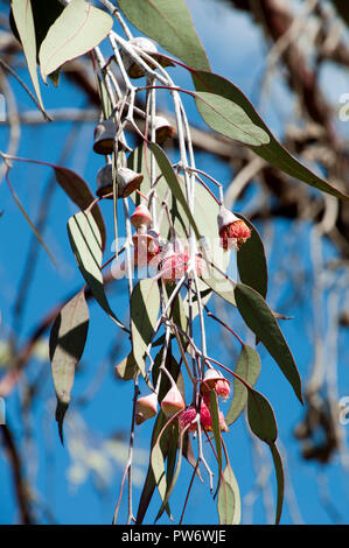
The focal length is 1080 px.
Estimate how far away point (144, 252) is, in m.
0.66
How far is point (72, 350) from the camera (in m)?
0.72
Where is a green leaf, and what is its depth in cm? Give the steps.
Location: (68, 350)
Endpoints: (62, 442), (79, 292)
Span in pixels = sqrt((79 - 62)**2 + (442 - 292)**2) = 151 px
Physical span ~ 10.2 cm
Distance from the camera = focal length * physical span / span in pixels = 1080 * 10.2 / 151 = 73.0 cm
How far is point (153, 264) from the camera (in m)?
0.68
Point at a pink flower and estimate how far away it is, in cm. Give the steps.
Location: (203, 419)
Endpoints: (180, 416), (224, 421)
Span in pixels = sqrt((224 - 180)**2 + (421 - 416)**2) = 44 px
Physical span ~ 2.7 cm
Distance from the camera = focal length * physical span / span in pixels = 1080 * 2.7 / 44 = 66.3 cm
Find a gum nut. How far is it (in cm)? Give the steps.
Location: (130, 61)
Endpoints: (128, 75), (146, 39)
Span in pixels = sqrt((146 - 128)**2 + (75 - 39)**2) = 40 px
Physical span ~ 2.7 cm
Distance from the camera = focal length * physical span / span in pixels = 1080 * 2.7 / 40 = 72.9 cm
